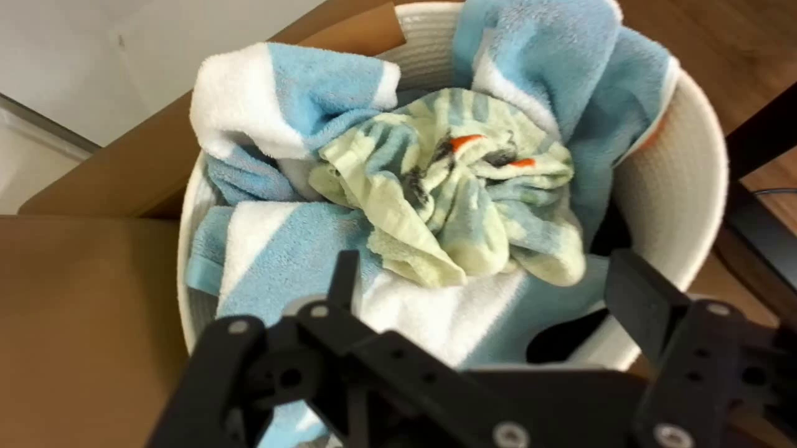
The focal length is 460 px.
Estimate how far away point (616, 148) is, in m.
0.376
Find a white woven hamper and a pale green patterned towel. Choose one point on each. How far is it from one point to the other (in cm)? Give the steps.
White woven hamper: at (670, 179), depth ≈ 37.1 cm
Pale green patterned towel: at (449, 168), depth ≈ 32.8 cm
Difference across the image ≈ 18.4 cm
Depth difference = 37.1 − 32.8 = 4.3 cm
Distance = √(difference across the image² + depth difference²) = √(18.4² + 4.3²) = 18.9 cm
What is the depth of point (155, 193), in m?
0.450
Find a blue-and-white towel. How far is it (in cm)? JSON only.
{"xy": [549, 55], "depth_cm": 36.4}
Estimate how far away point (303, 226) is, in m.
0.337
